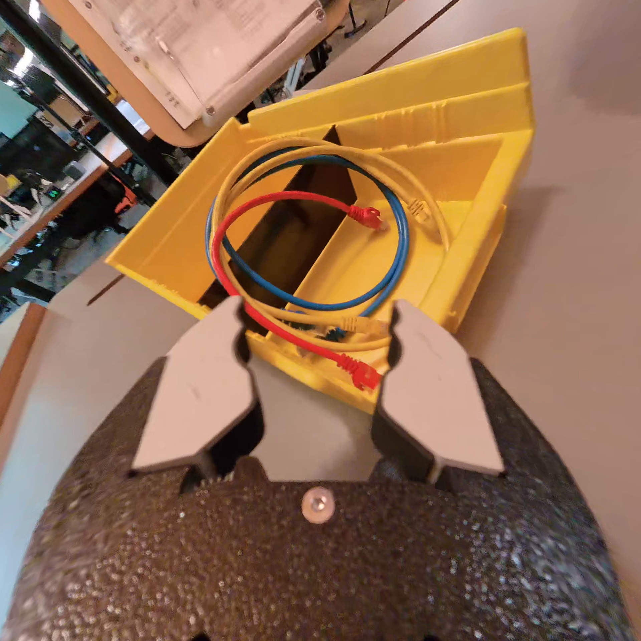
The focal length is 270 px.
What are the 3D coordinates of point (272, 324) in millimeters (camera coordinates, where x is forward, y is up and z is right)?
(145, -2, -26)

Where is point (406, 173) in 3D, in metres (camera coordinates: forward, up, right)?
(0.197, 0.108, 0.063)

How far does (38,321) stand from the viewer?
0.585 m

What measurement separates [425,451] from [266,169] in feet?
0.654

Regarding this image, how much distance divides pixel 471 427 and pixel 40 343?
74.1 centimetres

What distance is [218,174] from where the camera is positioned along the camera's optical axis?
28.1 centimetres

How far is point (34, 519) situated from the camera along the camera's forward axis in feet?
0.923

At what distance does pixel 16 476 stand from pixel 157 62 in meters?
0.549

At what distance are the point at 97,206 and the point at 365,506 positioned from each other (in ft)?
7.025

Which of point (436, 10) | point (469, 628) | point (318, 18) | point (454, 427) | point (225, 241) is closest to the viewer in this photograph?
point (469, 628)

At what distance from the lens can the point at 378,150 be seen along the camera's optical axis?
0.223 meters

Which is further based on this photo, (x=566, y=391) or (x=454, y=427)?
(x=566, y=391)

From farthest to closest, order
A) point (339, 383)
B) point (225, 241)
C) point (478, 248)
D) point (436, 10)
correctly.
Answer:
point (436, 10), point (225, 241), point (478, 248), point (339, 383)

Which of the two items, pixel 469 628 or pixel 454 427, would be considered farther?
pixel 454 427

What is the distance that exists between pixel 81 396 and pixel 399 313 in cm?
44.2

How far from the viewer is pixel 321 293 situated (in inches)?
9.34

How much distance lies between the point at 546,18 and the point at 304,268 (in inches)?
15.88

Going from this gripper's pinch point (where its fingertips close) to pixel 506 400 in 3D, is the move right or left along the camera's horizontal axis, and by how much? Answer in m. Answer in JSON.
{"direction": "right", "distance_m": 0.052}

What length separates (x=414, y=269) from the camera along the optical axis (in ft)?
0.677

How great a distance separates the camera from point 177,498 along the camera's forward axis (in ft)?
0.174

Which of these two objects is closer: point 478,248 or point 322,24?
point 478,248

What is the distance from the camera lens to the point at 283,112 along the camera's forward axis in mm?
248

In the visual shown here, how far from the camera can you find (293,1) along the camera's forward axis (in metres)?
0.350

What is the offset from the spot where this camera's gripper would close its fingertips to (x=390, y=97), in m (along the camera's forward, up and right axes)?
(0.048, 0.148, 0.050)

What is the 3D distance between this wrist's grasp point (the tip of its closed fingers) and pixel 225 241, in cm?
8.3

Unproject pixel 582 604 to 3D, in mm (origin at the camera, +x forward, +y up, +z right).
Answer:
(41, -44, 40)

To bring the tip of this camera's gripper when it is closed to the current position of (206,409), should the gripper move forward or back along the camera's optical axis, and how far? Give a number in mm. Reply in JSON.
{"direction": "back", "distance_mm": 72}
